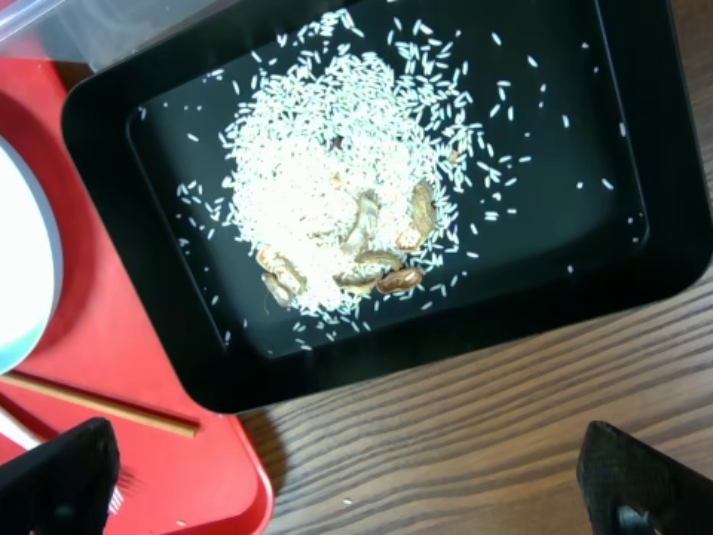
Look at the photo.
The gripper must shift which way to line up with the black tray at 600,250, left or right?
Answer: right
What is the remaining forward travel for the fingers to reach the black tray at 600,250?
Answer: around 16.0 centimeters
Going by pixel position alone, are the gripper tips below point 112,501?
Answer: no
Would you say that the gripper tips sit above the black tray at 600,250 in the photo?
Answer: no
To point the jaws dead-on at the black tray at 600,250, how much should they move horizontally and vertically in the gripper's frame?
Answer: right 13.1 centimeters and down 2.5 centimeters
